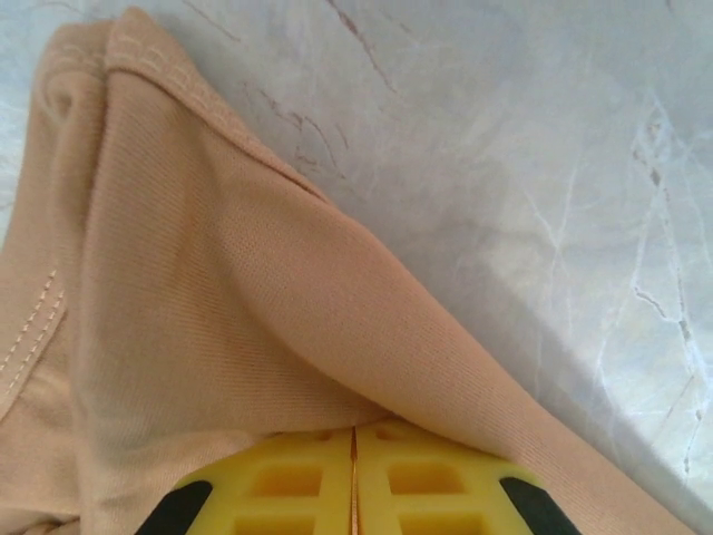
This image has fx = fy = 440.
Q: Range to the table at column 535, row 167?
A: 6.8 centimeters
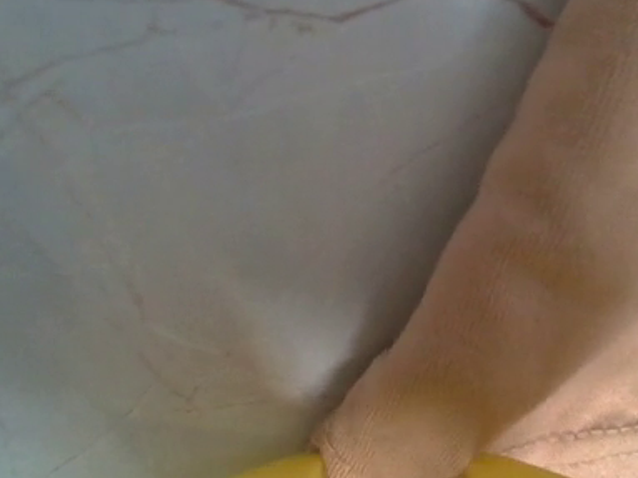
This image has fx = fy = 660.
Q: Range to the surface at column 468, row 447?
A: 8.4 centimeters
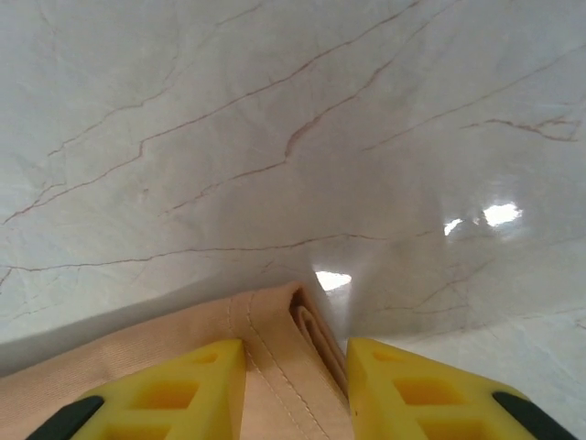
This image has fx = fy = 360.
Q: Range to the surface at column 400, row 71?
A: 7.1 centimeters
